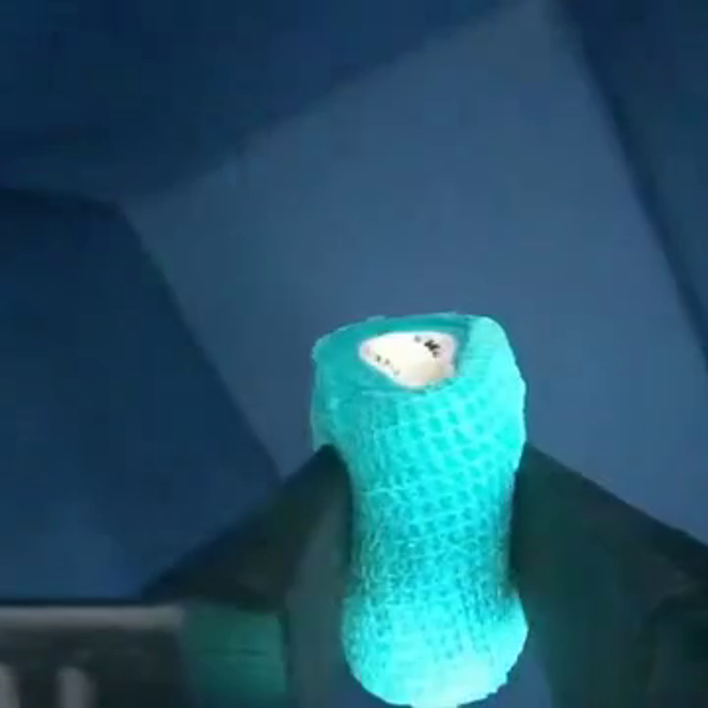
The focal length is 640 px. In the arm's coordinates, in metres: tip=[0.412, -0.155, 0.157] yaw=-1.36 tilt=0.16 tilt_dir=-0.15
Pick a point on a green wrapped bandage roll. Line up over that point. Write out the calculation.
Green wrapped bandage roll: pixel (421, 514)
Where the gripper would land: (425, 466)
Offset right in the image ~ -0.004 m
Offset up in the image ~ 0.001 m
Image right, in the arm's axes = (cos(yaw), sin(yaw)) = (cos(-1.36), sin(-1.36)) = (0.209, -0.978)
Image up, in the arm's axes = (-sin(yaw), cos(yaw)) = (0.978, 0.209)
Move = offset right * image right + offset up * image up = -0.004 * (0.209, -0.978) + 0.001 * (0.978, 0.209) = (0.000, 0.004) m
Goal = tip + move = (0.412, -0.155) + (0.000, 0.004) = (0.412, -0.151) m
Distance to move = sqrt(0.000**2 + 0.004**2) = 0.004 m
Lined up already (within 0.02 m)? 0.004 < 0.02, so yes
